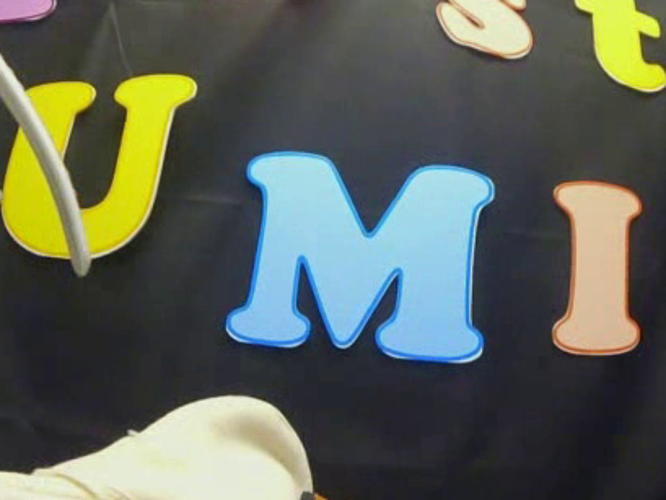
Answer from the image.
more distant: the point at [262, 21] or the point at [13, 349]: The point at [262, 21].
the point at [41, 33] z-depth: 27.2 inches.
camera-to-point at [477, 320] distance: 26.9 inches.
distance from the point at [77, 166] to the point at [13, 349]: 11.7 inches.
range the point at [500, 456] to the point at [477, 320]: 8.9 inches.
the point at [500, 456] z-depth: 25.8 inches.
